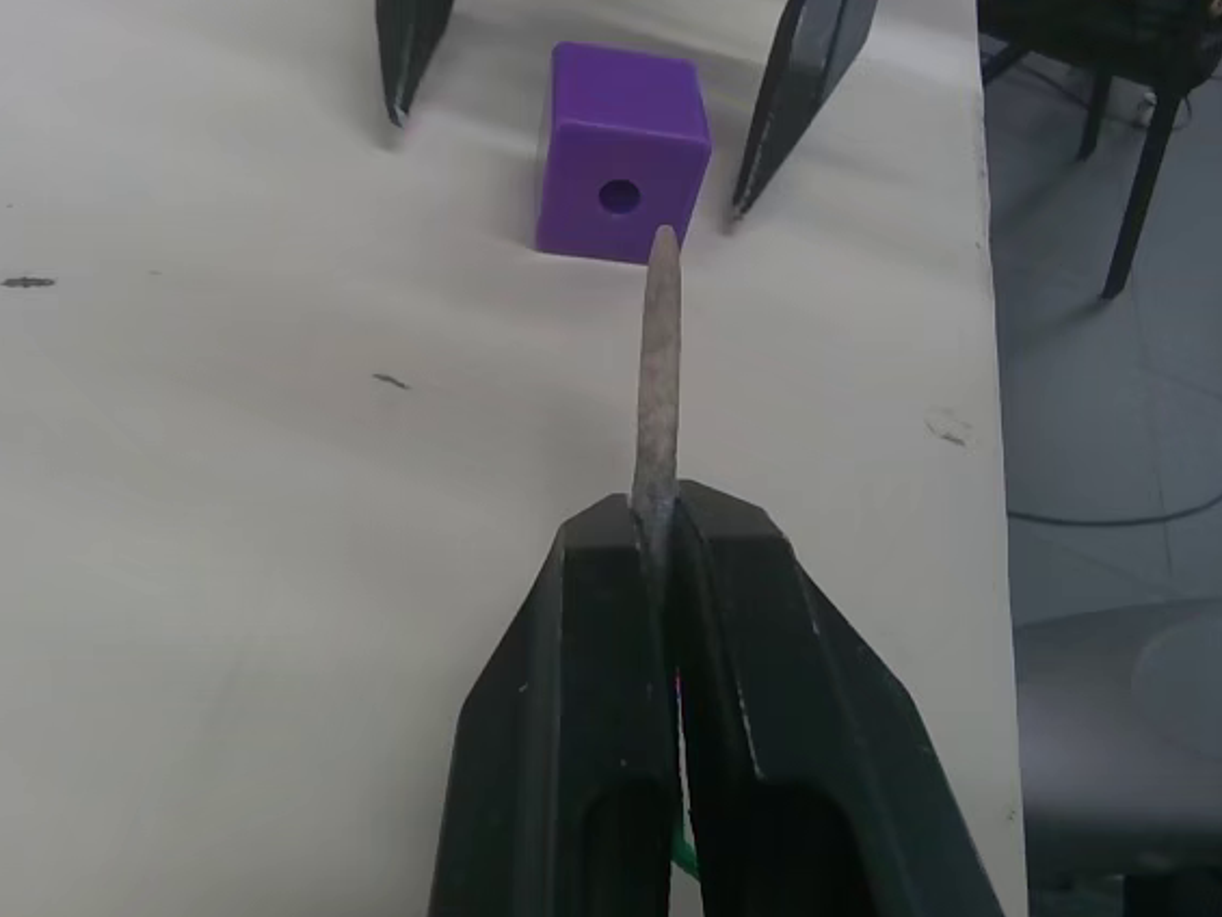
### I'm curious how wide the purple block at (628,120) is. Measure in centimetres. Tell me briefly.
In reality, the purple block at (628,120) is 2.8 cm wide.

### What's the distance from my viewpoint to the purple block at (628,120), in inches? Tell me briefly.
The purple block at (628,120) sits 5.8 in from the camera.

